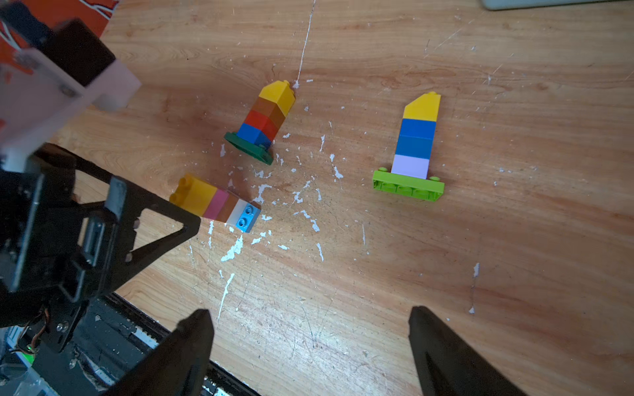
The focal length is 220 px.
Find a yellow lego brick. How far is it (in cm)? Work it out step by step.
Position in the image: (421, 110)
Edges: (420, 119), (423, 94)
Size in the image = √((423 - 420)² + (119 - 94)²) = 25 px
Physical size ≈ 2.7 cm
Distance from the camera = focal length · physical size / size in the image = 220 · 2.7 / 25 = 23.8 cm
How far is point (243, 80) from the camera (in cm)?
35.8
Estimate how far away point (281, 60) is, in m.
0.346
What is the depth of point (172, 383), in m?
0.072
